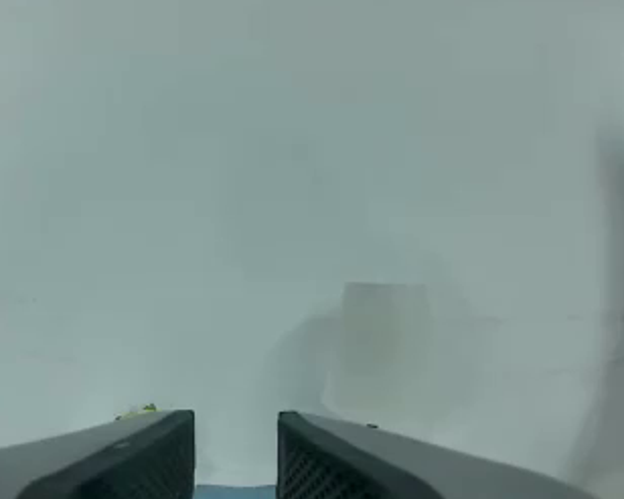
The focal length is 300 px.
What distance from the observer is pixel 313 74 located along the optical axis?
0.579 meters

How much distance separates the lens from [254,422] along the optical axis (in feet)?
1.624

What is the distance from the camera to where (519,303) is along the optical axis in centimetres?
55.3

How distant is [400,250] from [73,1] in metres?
1.088

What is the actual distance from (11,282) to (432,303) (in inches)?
35.19

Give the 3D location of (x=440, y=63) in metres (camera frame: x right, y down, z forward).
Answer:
(0.283, -0.385, 0.598)

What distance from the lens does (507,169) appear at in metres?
0.580

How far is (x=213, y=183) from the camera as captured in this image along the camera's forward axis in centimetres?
54.3

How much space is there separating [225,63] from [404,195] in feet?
1.458

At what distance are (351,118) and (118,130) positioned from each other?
478 mm

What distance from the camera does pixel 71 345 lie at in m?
0.486

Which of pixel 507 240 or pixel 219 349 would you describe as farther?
pixel 507 240

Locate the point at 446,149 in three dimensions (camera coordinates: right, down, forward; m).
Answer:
(0.261, -0.190, 0.576)

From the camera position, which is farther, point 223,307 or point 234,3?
point 234,3

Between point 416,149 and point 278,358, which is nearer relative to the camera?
point 278,358

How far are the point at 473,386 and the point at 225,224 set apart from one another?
0.546 m

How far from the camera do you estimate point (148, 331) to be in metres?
0.503

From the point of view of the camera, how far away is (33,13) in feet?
1.866

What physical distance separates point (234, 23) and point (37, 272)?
71.1cm

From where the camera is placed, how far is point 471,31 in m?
0.614

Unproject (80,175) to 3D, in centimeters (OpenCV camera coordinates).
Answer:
(-48.5, -16.7, 52.7)
